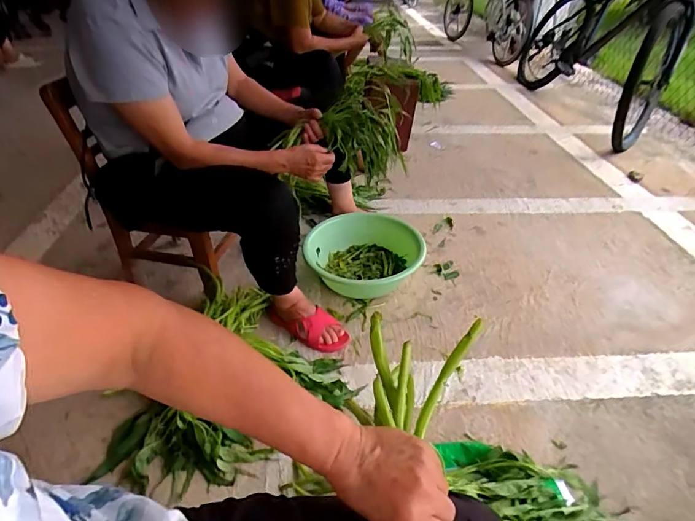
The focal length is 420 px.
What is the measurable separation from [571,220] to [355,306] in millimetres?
944

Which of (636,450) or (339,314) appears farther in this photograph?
(339,314)

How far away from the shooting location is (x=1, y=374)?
0.652 ft

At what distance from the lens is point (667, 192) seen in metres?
1.744

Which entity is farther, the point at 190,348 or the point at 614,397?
the point at 614,397

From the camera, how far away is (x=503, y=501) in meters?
0.746

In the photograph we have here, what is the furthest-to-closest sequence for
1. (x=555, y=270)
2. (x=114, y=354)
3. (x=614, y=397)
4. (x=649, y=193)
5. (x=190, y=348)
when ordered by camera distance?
(x=649, y=193)
(x=555, y=270)
(x=614, y=397)
(x=190, y=348)
(x=114, y=354)

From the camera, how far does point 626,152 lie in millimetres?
2086

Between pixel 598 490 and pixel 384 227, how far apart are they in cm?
84.1

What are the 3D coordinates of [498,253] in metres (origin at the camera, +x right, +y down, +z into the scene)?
(0.494, -0.023, 1.377)

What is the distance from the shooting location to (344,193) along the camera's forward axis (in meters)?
1.396

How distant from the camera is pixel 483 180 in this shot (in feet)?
6.055

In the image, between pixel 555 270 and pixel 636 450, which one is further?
pixel 555 270

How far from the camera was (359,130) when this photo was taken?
107.3cm

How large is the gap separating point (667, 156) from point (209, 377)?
8.194ft

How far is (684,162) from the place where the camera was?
203.9 cm

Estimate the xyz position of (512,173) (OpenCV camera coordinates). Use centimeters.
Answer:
(73.4, -38.5, 186.2)

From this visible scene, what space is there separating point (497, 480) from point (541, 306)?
59.2 centimetres

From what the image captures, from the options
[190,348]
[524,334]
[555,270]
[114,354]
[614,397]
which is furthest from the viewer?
[555,270]

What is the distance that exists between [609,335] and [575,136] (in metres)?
1.511

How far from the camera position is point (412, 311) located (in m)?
1.188

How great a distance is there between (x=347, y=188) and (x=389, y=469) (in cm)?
112.1

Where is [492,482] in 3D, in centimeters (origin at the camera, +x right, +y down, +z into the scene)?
(26.6, 40.8, 77.3)
